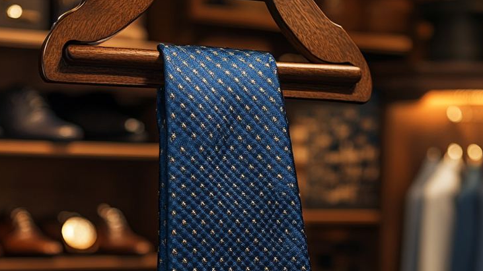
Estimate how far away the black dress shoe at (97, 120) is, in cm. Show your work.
Edge pixels: (47, 95), (148, 140)
Physical size parallel to the image plane ~ 30.1 cm
Size in the image = sqrt((148 - 47)**2 + (140 - 95)**2) = 111 px
Focal length ~ 770 px
Distance = focal length * physical size / size in the image = 770 * 30.1 / 111 = 208.8 cm
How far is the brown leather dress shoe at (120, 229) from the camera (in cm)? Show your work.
Edge pixels: (99, 245), (152, 245)
Physical size parallel to the image plane ~ 14.5 cm
Size in the image = 152 - 99 = 53 px
Distance = focal length * physical size / size in the image = 770 * 14.5 / 53 = 210.7 cm
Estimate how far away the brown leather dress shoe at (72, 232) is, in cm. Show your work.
Edge pixels: (53, 215), (94, 252)
Physical size parallel to the image plane ~ 15.1 cm
Size in the image = sqrt((94 - 53)**2 + (252 - 215)**2) = 55 px
Distance = focal length * physical size / size in the image = 770 * 15.1 / 55 = 211.4 cm
